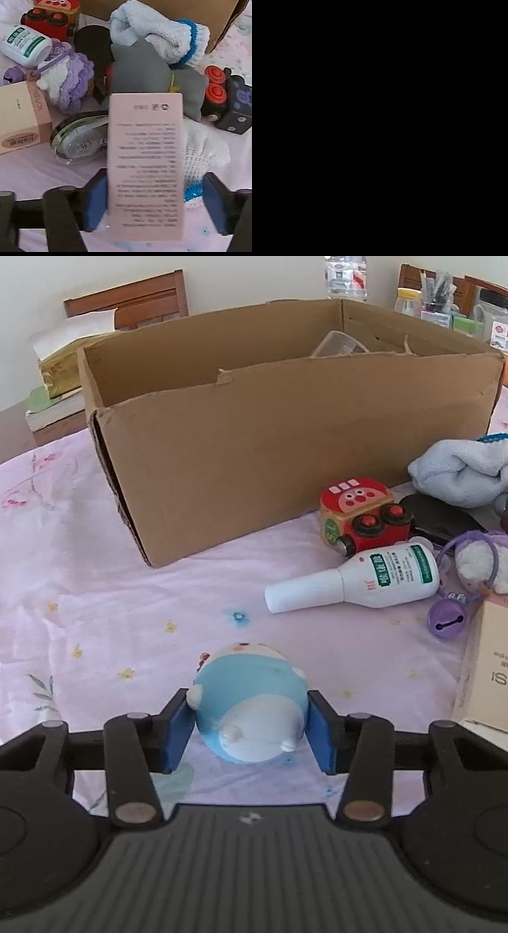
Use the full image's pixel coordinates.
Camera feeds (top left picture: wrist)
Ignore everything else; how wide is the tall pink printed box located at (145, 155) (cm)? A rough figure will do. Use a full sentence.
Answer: The width across the tall pink printed box located at (145, 155) works out to 3 centimeters.
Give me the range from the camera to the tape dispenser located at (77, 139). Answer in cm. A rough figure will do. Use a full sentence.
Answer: From the lens, the tape dispenser located at (77, 139) is about 17 centimeters away.
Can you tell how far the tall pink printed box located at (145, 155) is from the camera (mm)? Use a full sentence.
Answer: The range from the camera to the tall pink printed box located at (145, 155) is 129 millimeters.
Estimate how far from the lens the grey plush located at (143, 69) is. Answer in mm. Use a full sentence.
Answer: The grey plush located at (143, 69) sits 201 millimeters from the camera.
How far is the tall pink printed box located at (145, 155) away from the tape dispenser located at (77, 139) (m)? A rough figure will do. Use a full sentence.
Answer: The distance of the tall pink printed box located at (145, 155) from the tape dispenser located at (77, 139) is about 0.06 meters.
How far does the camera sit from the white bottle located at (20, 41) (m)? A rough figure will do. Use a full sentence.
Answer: The range from the camera to the white bottle located at (20, 41) is 0.22 meters.
